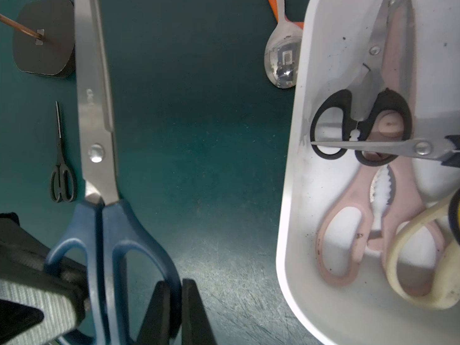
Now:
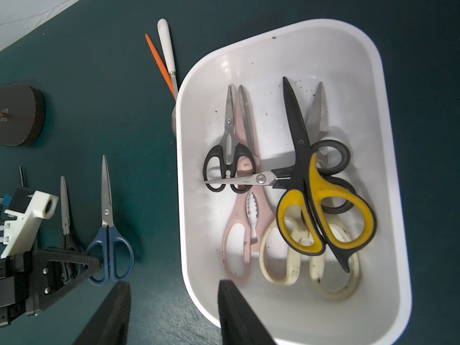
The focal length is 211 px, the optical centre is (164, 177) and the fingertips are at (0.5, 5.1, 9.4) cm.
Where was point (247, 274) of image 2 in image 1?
[353, 275]
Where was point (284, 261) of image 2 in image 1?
[428, 272]
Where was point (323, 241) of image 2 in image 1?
out of view
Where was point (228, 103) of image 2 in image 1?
[379, 21]
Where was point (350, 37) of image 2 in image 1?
out of view
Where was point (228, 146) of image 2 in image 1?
[363, 93]
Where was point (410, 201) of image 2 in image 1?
out of view
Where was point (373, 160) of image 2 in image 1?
out of view
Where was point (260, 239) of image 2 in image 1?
[393, 236]
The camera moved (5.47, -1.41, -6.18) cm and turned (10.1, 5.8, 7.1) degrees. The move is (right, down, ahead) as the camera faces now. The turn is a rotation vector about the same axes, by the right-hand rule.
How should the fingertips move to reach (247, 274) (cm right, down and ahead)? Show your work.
Same point in image 1: (353, 275)
Lens distortion: small
Without the rotation = (353, 275) rotated by (-10.1, -5.8, -7.1) degrees = (344, 289)
Disparity in x = 344 - 247 = 97 px
Pixels from centre = 344 - 164 = 180 px
Depth = (focal length · move right - pixels from centre · move ahead) / disparity = (211 · 5.47 - 180 · (-6.18)) / 97 = (1154.17 - (-1112.4)) / 97 = 2266.57 / 97 = 23.4 cm
Right of the camera ≈ 9.1 cm
Down from the camera ≈ 10.0 cm
Offset = (right, down, depth) - fingertips = (9.1, 10.0, 23.4) - (0.5, 5.1, 9.4) = (8.6, 4.9, 14.0) cm
Is that point where the fingertips would close? no
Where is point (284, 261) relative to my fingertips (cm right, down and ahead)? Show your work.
Same point in image 1: (428, 272)
Lens distortion: small
Without the rotation = (428, 272) rotated by (-10.1, -5.8, -7.1) degrees = (408, 274)
Disparity in x = 408 - 284 = 124 px
Pixels from centre = 408 - 164 = 244 px
Depth = (focal length · move right - pixels from centre · move ahead) / disparity = (211 · 5.47 - 244 · (-6.18)) / 124 = (1154.17 - (-1507.92)) / 124 = 2662.09 / 124 = 21.5 cm
Right of the camera ≈ 12.2 cm
Down from the camera ≈ 8.0 cm
Offset = (right, down, depth) - fingertips = (12.2, 8.0, 21.5) - (0.5, 5.1, 9.4) = (11.7, 2.9, 12.1) cm
Is that point where the fingertips would close? no
